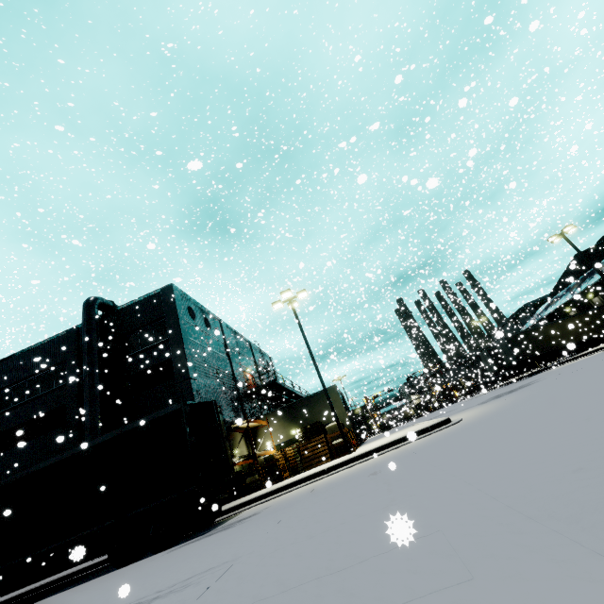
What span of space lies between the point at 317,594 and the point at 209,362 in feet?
75.5

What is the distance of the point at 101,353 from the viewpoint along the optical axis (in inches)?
859

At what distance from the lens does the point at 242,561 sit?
3.72 meters

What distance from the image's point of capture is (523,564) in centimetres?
143

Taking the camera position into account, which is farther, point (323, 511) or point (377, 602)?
point (323, 511)

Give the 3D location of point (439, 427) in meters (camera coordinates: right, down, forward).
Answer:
(5.22, 4.79, 11.48)

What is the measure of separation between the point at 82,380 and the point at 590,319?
4675cm

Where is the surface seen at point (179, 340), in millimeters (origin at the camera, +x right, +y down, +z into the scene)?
(-8290, 2593, 20484)

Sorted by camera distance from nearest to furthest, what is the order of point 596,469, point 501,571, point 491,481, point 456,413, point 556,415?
point 501,571, point 596,469, point 491,481, point 556,415, point 456,413

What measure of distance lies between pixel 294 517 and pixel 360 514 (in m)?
2.36

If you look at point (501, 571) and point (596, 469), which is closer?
point (501, 571)

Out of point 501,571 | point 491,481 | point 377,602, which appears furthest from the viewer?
point 491,481

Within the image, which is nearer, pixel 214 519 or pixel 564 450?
pixel 564 450

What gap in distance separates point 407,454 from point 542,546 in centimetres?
725

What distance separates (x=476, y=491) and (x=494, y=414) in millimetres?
7609

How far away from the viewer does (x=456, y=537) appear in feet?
6.54

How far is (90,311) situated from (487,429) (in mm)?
23891

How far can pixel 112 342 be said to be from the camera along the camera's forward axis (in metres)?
21.8

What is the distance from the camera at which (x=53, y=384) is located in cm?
2166

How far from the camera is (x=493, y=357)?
3659 centimetres

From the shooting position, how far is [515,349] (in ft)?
36.8

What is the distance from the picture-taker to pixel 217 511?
435 inches

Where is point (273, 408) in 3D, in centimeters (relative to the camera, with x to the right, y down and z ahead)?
(-336, 1238, 3522)
